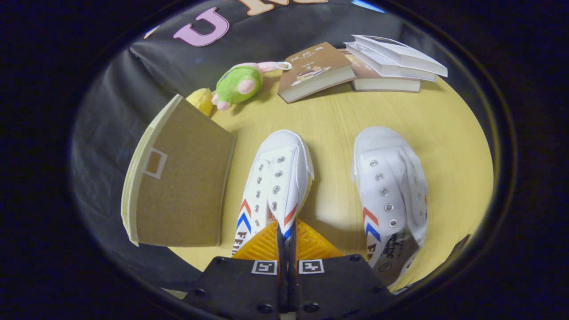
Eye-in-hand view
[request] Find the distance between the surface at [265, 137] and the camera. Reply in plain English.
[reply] Roughly 283 millimetres from the viewpoint.
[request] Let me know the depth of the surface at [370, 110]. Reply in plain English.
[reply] About 213 millimetres.
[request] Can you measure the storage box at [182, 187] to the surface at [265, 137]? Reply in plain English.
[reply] approx 187 millimetres
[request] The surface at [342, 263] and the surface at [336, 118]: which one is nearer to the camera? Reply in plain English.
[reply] It's the surface at [342, 263].
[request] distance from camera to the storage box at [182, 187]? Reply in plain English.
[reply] It's about 174 millimetres away.
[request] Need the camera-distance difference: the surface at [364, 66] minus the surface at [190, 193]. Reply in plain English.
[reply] Roughly 32 millimetres farther from the camera.
